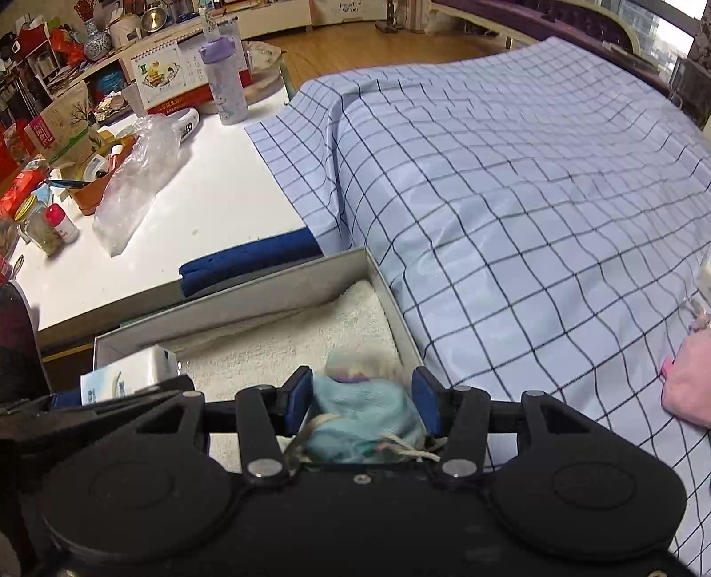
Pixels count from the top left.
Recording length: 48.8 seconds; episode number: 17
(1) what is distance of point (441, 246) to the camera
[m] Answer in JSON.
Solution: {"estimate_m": 0.287}
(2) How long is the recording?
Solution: 48.8 seconds
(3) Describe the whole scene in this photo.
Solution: A black gripper reaches over a shallow, light-colored box with a pale cloth and a light blue fabric item inside. To the right is a large surface covered with a light blue checked cloth, and to the left is a white tabletop cluttered with jars, a plastic bag and other items. A wooden floor and purple upholstered furniture can be seen in the background.
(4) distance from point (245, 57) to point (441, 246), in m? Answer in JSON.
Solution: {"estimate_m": 0.657}
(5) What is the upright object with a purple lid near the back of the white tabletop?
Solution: It looks like a drinking bottle.
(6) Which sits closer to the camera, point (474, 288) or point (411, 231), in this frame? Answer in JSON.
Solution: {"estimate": "point (474, 288)"}
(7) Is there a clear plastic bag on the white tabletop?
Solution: Yes, a crumpled clear plastic bag is lying on the white tabletop.
